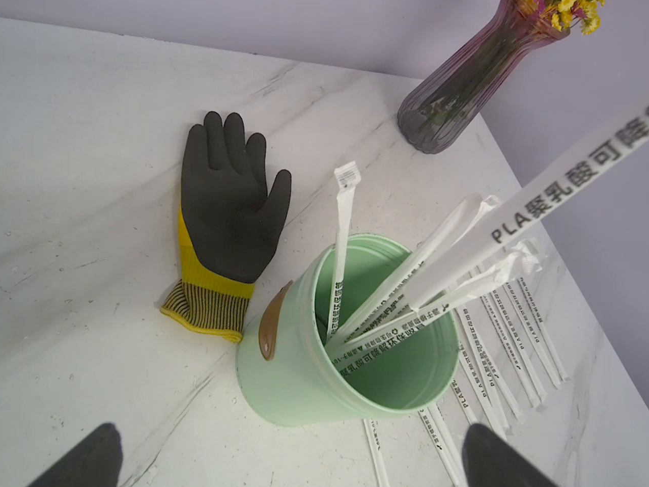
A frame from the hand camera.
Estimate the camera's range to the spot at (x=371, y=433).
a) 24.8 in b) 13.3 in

b

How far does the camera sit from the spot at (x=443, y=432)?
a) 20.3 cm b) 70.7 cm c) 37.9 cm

c

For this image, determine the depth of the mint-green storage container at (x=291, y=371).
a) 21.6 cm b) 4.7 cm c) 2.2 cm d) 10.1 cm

a

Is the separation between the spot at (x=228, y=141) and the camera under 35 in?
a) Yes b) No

a

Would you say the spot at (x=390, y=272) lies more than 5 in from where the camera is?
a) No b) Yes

b

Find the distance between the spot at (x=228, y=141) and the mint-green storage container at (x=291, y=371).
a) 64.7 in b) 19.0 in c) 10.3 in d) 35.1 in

c

